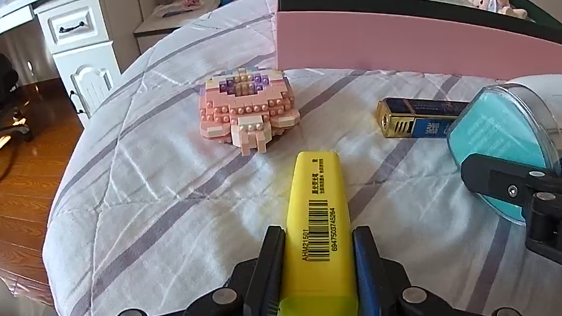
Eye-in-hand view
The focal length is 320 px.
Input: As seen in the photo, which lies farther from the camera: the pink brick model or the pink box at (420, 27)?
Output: the pink box
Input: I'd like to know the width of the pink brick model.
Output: 51 millimetres
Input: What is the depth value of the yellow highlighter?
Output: 93 millimetres
